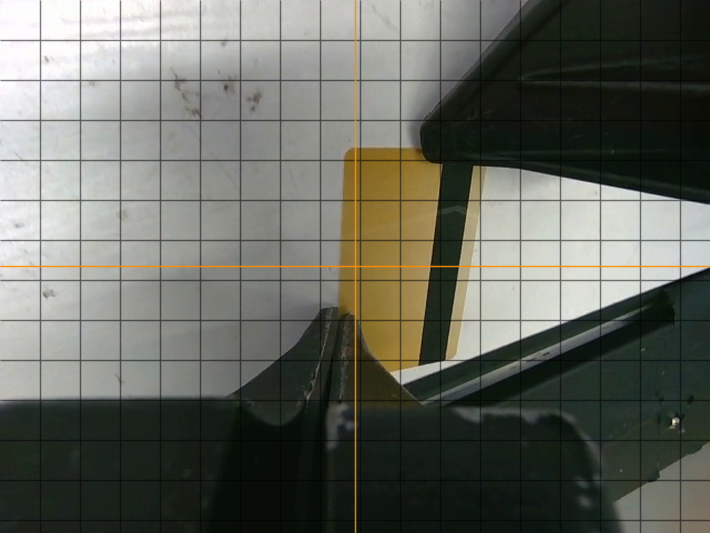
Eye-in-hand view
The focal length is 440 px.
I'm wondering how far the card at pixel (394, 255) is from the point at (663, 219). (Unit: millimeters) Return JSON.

{"answer_mm": 142}

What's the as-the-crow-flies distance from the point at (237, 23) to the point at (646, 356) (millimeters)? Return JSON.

{"answer_mm": 256}

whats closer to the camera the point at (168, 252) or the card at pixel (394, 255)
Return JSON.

{"answer": "point at (168, 252)"}

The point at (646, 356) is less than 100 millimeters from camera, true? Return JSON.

{"answer": false}

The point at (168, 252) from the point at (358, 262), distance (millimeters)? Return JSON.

{"answer_mm": 60}

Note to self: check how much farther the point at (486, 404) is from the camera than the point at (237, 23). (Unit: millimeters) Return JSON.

{"answer_mm": 93}

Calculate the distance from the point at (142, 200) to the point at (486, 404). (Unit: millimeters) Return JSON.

{"answer_mm": 167}

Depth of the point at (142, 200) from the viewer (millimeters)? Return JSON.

{"answer_mm": 116}

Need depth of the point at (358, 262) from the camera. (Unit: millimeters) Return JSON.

{"answer_mm": 148}

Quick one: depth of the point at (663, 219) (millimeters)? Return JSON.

{"answer_mm": 202}

